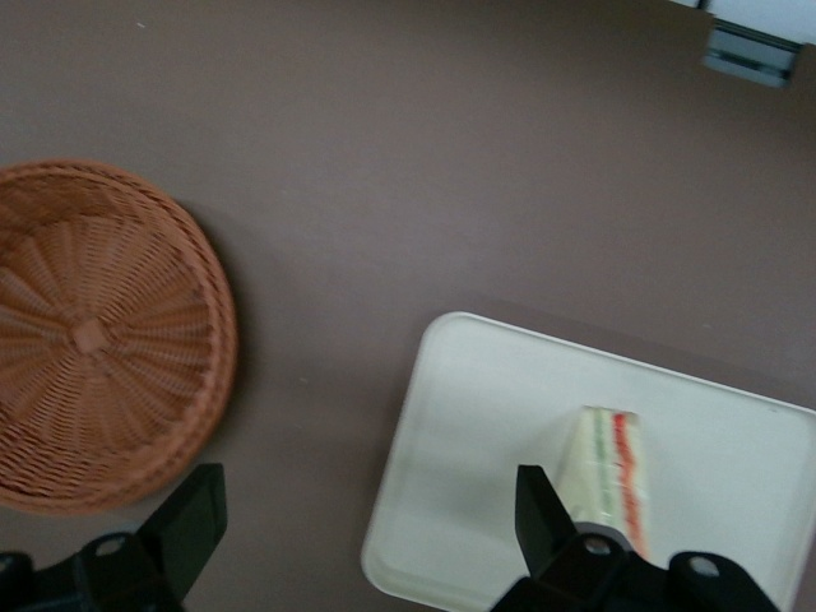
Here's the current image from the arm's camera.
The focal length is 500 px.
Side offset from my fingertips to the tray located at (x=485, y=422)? I'd say 8.0 centimeters right.
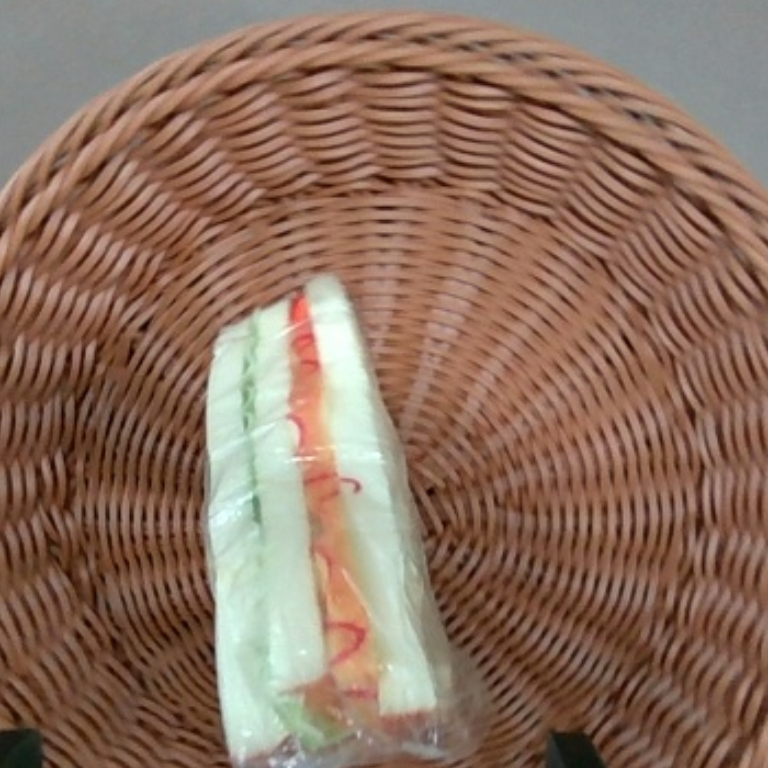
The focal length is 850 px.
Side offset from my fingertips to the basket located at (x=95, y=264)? I'd say 7.3 centimeters left.
